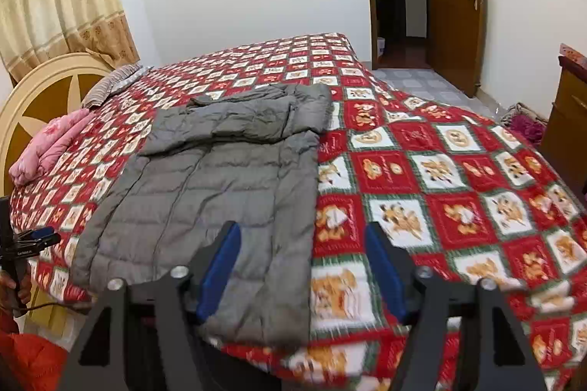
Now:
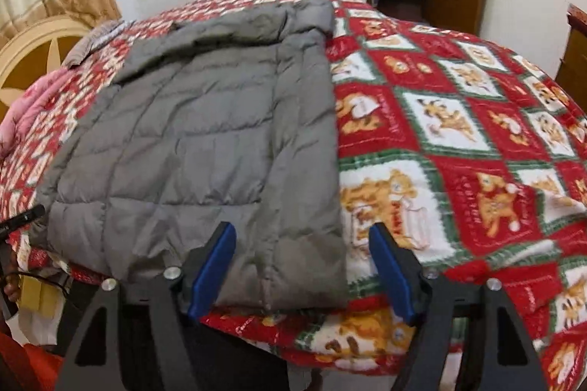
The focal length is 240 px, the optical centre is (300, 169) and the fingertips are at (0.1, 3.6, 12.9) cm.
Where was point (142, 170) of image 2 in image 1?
[181, 251]
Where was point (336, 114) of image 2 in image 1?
[315, 225]
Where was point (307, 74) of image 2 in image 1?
[300, 185]
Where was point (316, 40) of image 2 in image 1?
[311, 143]
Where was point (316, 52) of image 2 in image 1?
[309, 159]
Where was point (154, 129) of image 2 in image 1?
[187, 219]
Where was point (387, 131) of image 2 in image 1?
[348, 239]
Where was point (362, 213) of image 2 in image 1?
[322, 294]
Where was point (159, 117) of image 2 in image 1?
[190, 209]
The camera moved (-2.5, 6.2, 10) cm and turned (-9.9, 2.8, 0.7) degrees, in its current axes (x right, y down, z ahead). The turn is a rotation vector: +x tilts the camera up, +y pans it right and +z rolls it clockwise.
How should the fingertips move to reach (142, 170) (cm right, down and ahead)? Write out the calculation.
Same point in image 1: (181, 251)
Lens distortion: too large to triangulate
Depth by eye ≈ 19.3 cm
Right of the camera ≈ -15.2 cm
Down from the camera ≈ 0.1 cm
Offset = (right, down, depth) - fingertips = (-15.2, 0.1, 19.3) - (0.1, 3.6, 12.9) = (-15.3, -3.5, 6.4) cm
Between the fingers? no
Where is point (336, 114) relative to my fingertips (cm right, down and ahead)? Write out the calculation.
Same point in image 1: (315, 225)
Lens distortion: small
With the camera's turn undone = (315, 225) rotated by (9.9, -2.8, -0.7) degrees = (303, 182)
Parallax in y = 182 - 114 = 68 px
Pixels from centre = 182 - 169 = 13 px
Depth = (focal length × move down - pixels from centre × move ahead) / parallax = (240 × 6.2 - 13 × 10) / 68 = (1488 - 130) / 68 = 1358 / 68 = 20.0 cm
Right of the camera ≈ 3.1 cm
Down from the camera ≈ -4.7 cm
Offset = (right, down, depth) - fingertips = (3.1, -4.7, 20.0) - (0.1, 3.6, 12.9) = (3.0, -8.3, 7.1) cm
Between the fingers? no
